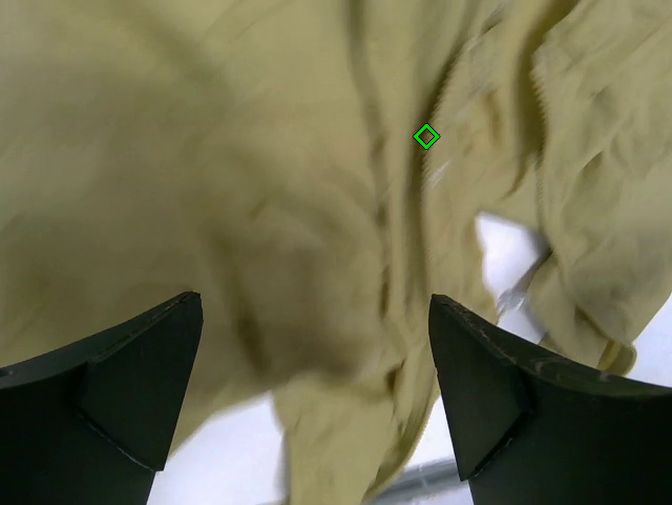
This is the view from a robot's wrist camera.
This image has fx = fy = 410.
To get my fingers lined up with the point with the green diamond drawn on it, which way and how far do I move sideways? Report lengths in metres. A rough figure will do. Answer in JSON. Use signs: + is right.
{"right_m": 0.06}
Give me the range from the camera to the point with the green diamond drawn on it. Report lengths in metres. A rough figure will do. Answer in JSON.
{"result_m": 0.22}
